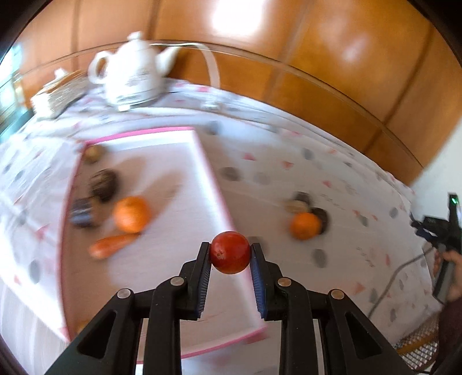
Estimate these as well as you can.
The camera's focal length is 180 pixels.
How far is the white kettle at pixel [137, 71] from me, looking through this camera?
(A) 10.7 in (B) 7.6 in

A

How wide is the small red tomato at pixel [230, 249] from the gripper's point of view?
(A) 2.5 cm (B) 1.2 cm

A

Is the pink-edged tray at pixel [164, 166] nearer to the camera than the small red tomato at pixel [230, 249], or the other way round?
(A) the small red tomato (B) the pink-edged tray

A

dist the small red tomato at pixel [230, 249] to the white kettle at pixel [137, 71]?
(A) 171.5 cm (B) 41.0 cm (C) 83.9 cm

B

